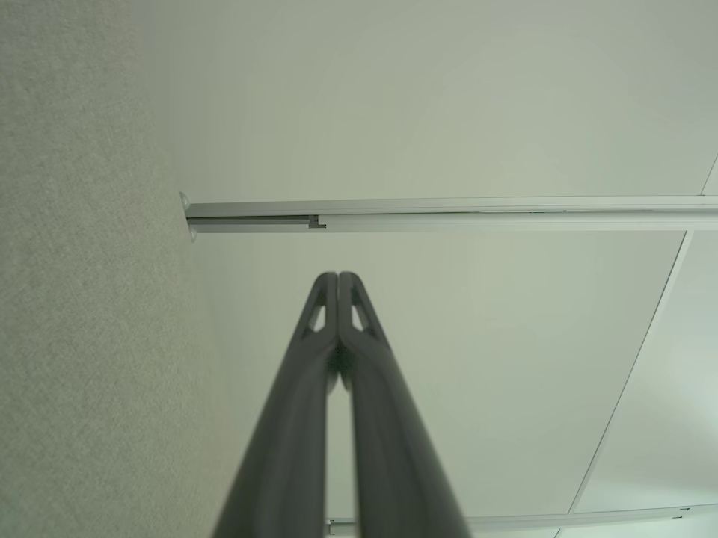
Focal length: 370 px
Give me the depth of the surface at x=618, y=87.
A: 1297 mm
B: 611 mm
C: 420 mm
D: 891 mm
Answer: B
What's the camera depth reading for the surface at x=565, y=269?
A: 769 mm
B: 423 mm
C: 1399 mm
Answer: A
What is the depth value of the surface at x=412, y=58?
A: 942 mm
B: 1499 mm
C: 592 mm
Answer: C
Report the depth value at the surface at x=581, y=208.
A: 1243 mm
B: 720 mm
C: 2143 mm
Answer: B
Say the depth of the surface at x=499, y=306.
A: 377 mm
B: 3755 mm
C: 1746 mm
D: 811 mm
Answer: D
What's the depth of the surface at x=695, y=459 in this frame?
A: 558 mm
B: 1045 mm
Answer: B
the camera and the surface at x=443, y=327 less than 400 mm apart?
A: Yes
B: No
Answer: B
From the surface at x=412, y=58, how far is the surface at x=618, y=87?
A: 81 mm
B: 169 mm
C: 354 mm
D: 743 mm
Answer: C
